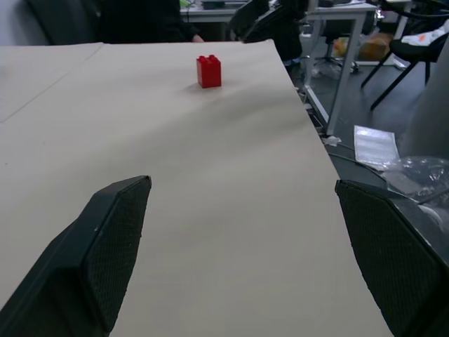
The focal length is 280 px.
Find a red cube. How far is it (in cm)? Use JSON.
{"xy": [208, 67], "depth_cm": 42.2}
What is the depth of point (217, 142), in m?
0.311
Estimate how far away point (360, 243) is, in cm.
8.5
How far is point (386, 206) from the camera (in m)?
0.074
